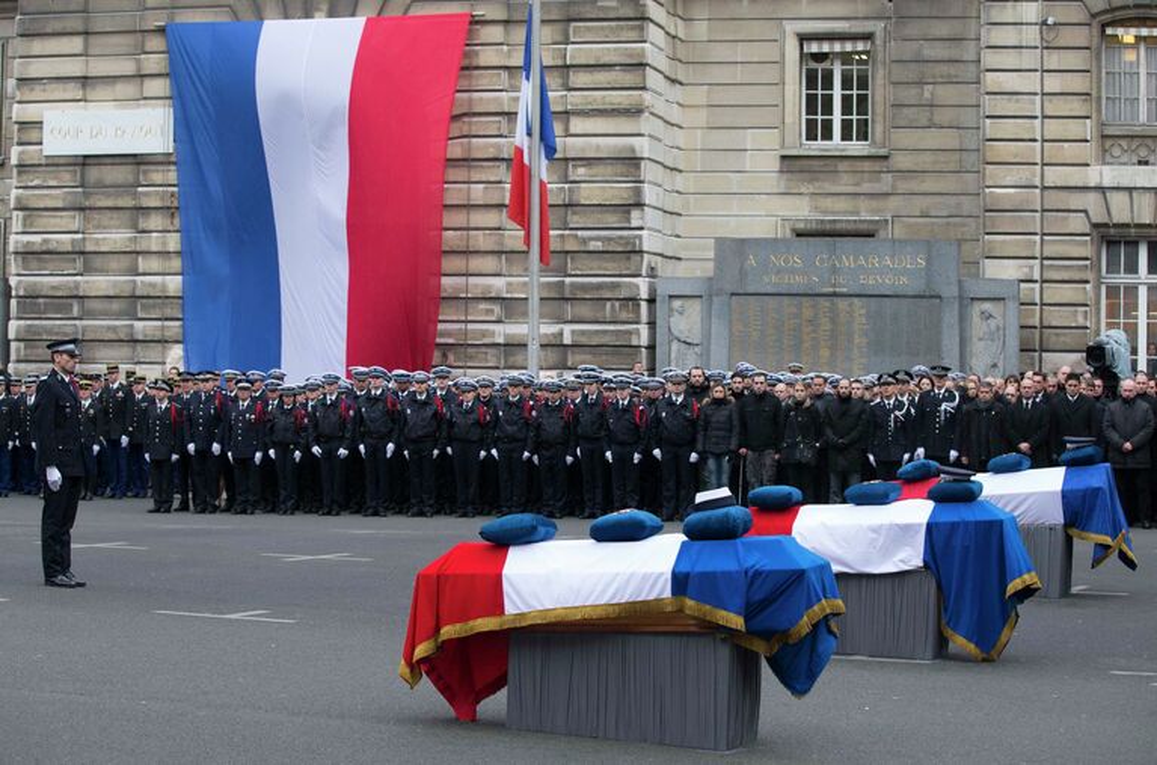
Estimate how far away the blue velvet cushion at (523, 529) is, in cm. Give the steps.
Opposite edges: (479, 533), (557, 525)
Physical size ≈ 37.5 cm
Size in pixels = sqrt((557 - 479)^2 + (533 - 525)^2) = 78 px
Focal length ≈ 1940 px
Distance = focal length * physical size / size in pixels = 1940 * 37.5 / 78 = 932.7 cm
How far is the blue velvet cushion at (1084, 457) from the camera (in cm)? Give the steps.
Opposite edges: (1059, 458), (1102, 454)
Physical size ≈ 33.0 cm
Size in pixels = sqrt((1102 - 1059)^2 + (458 - 454)^2) = 43 px
Distance = focal length * physical size / size in pixels = 1940 * 33.0 / 43 = 1488.8 cm
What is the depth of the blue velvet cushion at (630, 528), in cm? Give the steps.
Opposite edges: (589, 526), (663, 524)
Physical size ≈ 34.5 cm
Size in pixels = sqrt((663 - 589)^2 + (526 - 524)^2) = 74 px
Distance = focal length * physical size / size in pixels = 1940 * 34.5 / 74 = 904.5 cm
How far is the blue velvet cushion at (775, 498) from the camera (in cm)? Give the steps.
Opposite edges: (747, 498), (803, 498)
Physical size ≈ 32.9 cm
Size in pixels = 803 - 747 = 56 px
Distance = focal length * physical size / size in pixels = 1940 * 32.9 / 56 = 1139.8 cm
